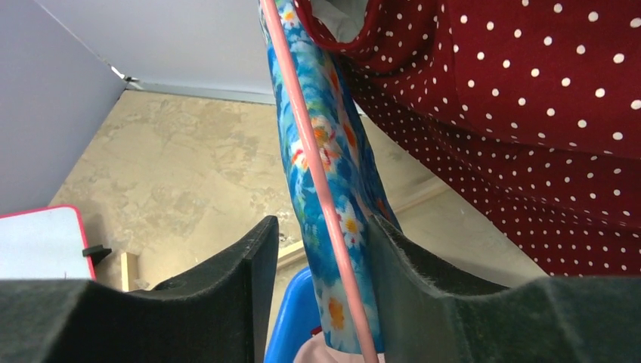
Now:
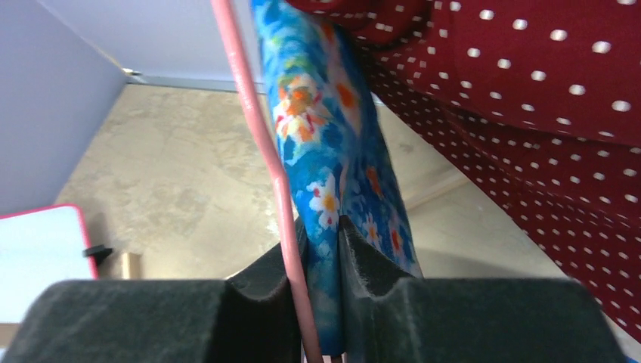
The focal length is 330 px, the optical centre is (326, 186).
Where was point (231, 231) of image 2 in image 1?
[229, 232]
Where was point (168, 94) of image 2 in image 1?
[167, 101]
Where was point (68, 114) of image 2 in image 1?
[65, 118]
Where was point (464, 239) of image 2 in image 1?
[448, 239]
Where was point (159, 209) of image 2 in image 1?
[158, 211]
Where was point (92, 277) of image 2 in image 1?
[90, 276]
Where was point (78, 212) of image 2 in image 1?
[77, 213]
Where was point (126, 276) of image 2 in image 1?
[124, 275]
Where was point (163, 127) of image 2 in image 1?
[162, 132]
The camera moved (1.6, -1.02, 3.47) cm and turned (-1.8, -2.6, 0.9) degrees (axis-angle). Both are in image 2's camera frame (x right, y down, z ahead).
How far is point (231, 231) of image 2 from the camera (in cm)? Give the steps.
In image 1: (229, 232)
Lens distortion: small
Corrected for the turn = (229, 232) rotated by (1.8, 2.6, -0.9) degrees = (246, 222)
Disparity in x = 246 − 231 = 15 px
Pixels from centre = 246 − 326 = -80 px
Depth = (focal length × move right − pixels from centre × move ahead) / disparity = (330 × 1.6 − (-80) × 3.47) / 15 = (528 − (-277.6)) / 15 = 805.6 / 15 = 53.7 cm
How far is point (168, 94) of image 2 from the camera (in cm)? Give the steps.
In image 1: (167, 101)
Lens distortion: small
Corrected for the turn = (167, 101) rotated by (1.8, 2.6, -0.9) degrees = (182, 94)
Disparity in x = 182 − 168 = 14 px
Pixels from centre = 182 − 326 = -144 px
Depth = (focal length × move right − pixels from centre × move ahead) / disparity = (330 × 1.6 − (-144) × 3.47) / 14 = (528 − (-499.68)) / 14 = 1027.68 / 14 = 73.4 cm
